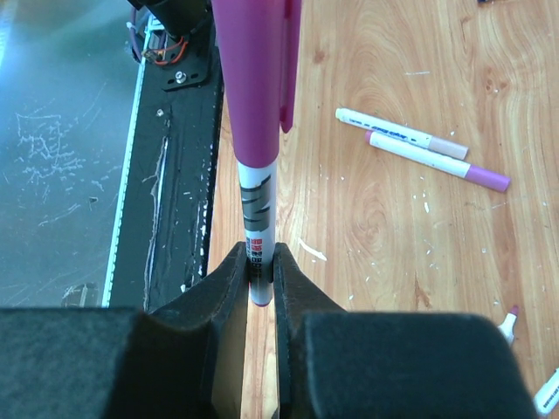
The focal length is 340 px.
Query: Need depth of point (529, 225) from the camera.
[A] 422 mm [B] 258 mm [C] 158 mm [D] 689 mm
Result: [B] 258 mm
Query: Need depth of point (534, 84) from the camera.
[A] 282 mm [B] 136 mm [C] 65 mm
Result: [A] 282 mm
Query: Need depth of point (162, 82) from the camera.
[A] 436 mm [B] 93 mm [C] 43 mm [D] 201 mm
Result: [A] 436 mm
